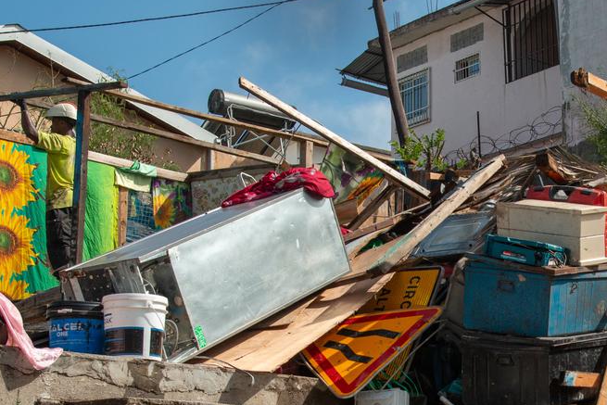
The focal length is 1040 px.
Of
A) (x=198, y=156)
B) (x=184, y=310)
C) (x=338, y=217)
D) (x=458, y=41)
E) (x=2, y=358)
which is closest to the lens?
(x=2, y=358)

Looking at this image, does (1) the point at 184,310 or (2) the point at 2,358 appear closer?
(2) the point at 2,358

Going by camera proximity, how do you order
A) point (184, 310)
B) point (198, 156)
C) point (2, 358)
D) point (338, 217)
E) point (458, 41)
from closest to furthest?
point (2, 358), point (184, 310), point (338, 217), point (198, 156), point (458, 41)

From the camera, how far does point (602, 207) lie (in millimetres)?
8292

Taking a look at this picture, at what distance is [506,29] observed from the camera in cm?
2267

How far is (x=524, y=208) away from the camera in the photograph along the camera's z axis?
838cm

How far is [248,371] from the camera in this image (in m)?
7.25

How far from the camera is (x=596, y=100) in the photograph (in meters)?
19.2

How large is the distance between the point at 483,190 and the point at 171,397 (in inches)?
176

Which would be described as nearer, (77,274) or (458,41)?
(77,274)

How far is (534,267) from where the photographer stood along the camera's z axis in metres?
7.79

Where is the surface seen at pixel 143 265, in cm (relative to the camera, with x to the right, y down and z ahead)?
(-110, 45, 752)

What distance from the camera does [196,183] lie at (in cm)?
1236

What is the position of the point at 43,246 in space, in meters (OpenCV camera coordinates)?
(-2.62, 0.46, 11.22)

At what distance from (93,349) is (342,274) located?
7.90 ft

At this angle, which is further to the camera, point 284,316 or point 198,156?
point 198,156

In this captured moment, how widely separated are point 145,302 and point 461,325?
2547 mm

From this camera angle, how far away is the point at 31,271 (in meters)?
11.1

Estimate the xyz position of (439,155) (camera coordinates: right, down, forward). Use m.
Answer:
(2.14, -0.75, 16.40)

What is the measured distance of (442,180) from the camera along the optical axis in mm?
11215

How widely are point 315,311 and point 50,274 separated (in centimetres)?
379

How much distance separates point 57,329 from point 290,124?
1070 cm

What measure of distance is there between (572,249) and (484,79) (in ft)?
50.5
